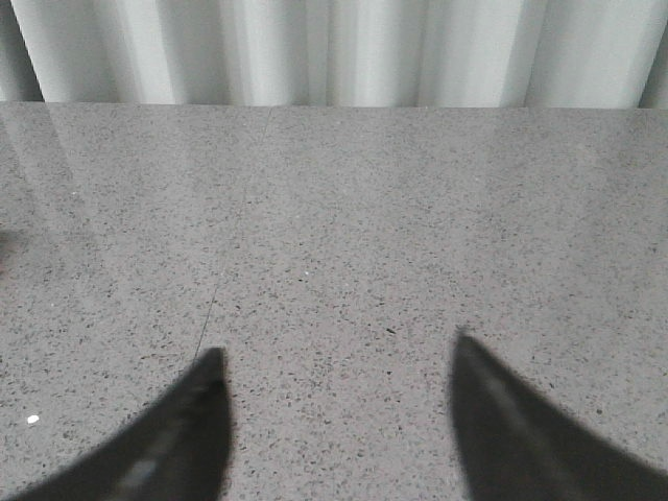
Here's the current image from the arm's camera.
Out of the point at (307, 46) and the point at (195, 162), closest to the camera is the point at (195, 162).
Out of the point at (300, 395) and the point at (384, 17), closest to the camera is the point at (300, 395).
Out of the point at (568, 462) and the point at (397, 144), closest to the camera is the point at (568, 462).
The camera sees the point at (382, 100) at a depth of 24 in.
